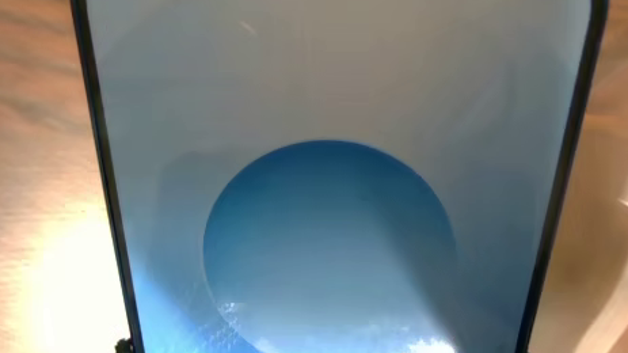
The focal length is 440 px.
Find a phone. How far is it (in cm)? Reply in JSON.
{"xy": [335, 114], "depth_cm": 6.7}
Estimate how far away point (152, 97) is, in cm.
6.7
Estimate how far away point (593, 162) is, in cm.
31.4
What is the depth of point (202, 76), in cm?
6.6
